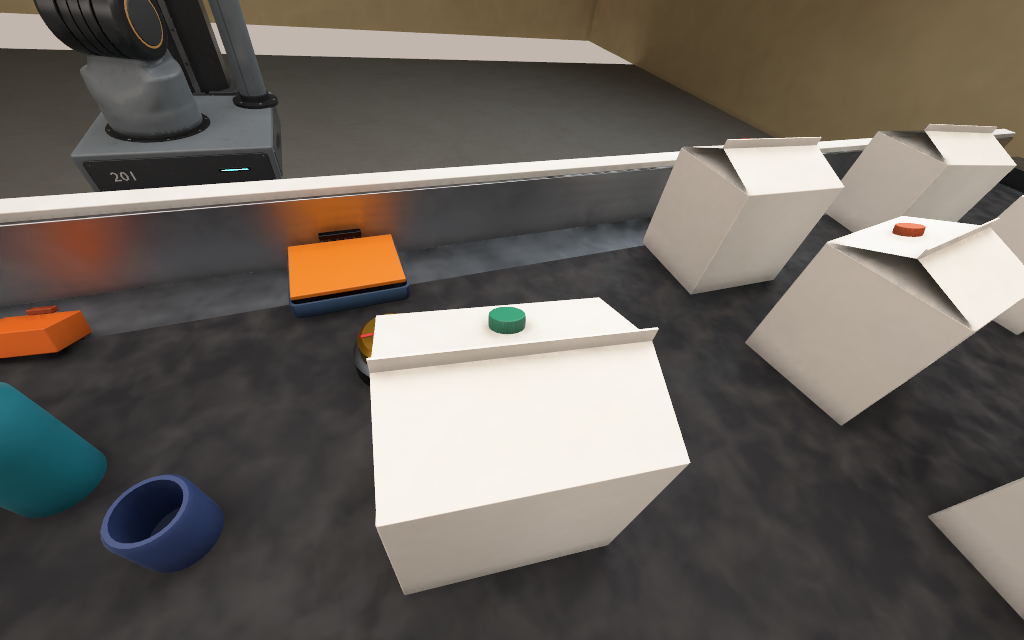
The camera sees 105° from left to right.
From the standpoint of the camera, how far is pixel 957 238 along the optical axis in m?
0.49

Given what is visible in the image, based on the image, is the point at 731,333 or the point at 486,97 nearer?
the point at 731,333

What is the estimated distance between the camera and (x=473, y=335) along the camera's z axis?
0.32 metres

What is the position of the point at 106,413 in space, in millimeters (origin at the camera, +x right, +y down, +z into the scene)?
(-490, 113, 476)

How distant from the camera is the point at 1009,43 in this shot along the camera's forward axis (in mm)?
2688

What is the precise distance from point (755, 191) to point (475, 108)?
12.312 ft

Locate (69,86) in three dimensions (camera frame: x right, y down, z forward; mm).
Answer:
(-3503, -1848, 3120)

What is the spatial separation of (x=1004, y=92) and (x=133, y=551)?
4.81 m

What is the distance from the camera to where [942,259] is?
478 mm

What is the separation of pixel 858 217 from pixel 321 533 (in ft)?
4.36

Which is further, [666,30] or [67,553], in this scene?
[666,30]

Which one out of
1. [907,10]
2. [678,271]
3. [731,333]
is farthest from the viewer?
[907,10]

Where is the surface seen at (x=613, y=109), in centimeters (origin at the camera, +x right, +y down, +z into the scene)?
(109.9, -227.9, 426.6)

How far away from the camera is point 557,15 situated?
6236mm

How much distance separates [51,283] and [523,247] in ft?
2.49

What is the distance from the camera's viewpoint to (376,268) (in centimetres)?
64.9

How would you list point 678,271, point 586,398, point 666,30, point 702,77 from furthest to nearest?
point 666,30
point 702,77
point 678,271
point 586,398

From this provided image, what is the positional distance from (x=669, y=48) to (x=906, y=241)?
6066mm

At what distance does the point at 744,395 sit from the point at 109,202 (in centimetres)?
96.5

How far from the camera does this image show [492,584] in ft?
1.31

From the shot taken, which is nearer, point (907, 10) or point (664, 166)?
point (664, 166)

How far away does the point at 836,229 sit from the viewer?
102.6 centimetres

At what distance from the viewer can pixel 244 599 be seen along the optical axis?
0.37 metres
